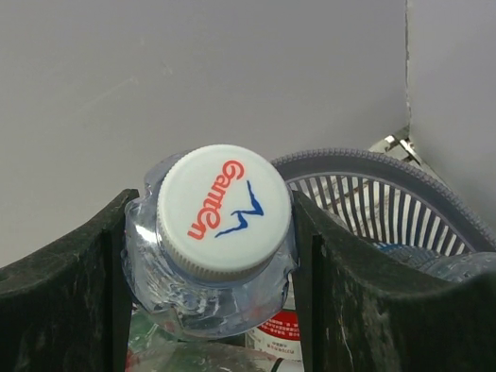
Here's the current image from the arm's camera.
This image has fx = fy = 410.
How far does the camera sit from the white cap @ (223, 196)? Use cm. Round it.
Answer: 11cm
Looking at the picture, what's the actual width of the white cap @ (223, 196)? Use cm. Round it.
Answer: 3cm
